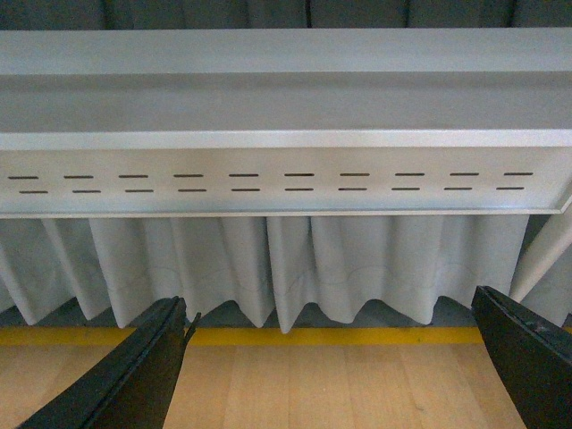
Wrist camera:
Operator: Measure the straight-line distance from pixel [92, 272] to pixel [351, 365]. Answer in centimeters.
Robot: 59.0 cm
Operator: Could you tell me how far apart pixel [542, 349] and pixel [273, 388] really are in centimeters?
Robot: 71.9 cm
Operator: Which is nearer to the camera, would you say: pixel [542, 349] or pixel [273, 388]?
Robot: pixel [542, 349]
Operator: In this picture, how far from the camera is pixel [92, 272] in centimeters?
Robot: 75.3 cm
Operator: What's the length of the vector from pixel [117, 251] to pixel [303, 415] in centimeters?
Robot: 47.3 cm
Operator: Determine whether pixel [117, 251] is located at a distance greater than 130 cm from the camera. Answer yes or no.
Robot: no
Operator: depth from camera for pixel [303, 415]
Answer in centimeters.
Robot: 66.5 cm
